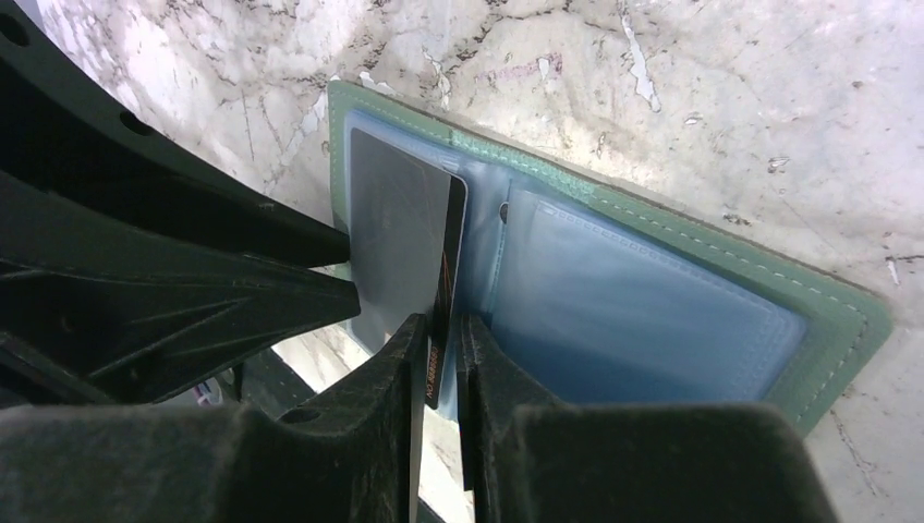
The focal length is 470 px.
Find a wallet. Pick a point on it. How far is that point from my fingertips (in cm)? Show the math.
Where the fingertips would meet: at (443, 323), depth ≈ 14.9 cm
Wallet: at (640, 307), depth ≈ 10.6 cm
Ahead = object depth - fingertip depth = 10.6 - 14.9 = -4.3 cm
Right of the fingertips ≈ 4.6 cm
Down from the fingertips ≈ -0.9 cm
Distance = √(ahead² + right² + down²) = √((-4.3)² + 4.6² + (-0.9)²) = 6.4 cm
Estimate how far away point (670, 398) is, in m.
0.106
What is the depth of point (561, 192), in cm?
11.4
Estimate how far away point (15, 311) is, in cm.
11.4
